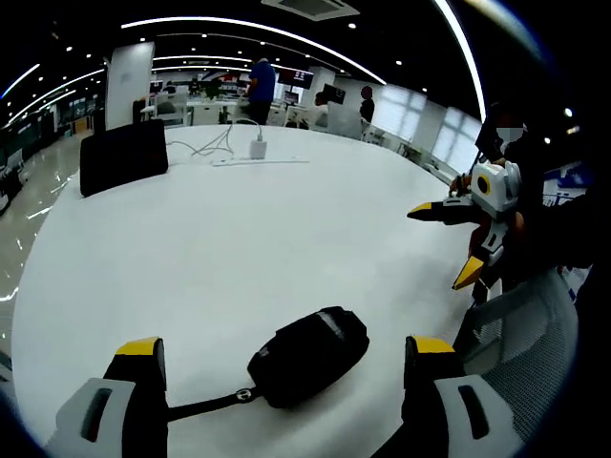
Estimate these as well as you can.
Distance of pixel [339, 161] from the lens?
69.1 centimeters from the camera.
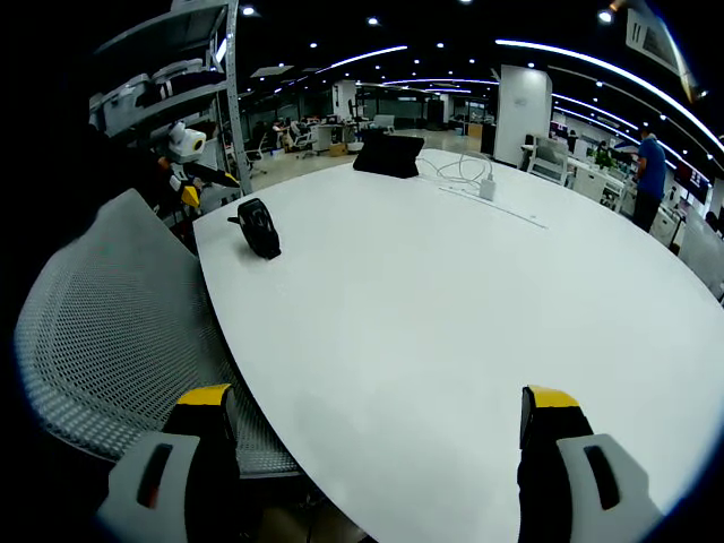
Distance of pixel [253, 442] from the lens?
14.8 centimeters from the camera.
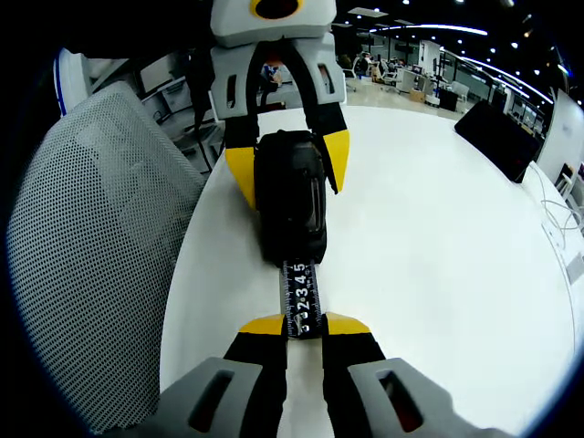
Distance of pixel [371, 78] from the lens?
386.5 centimeters from the camera.
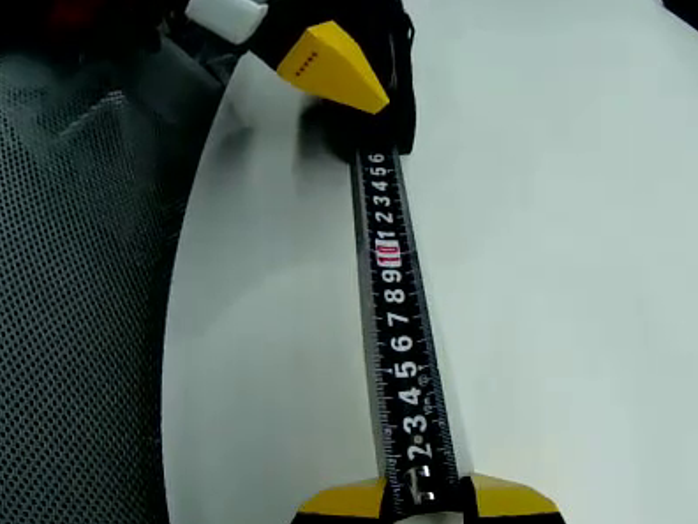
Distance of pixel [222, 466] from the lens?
13.6 centimeters from the camera.
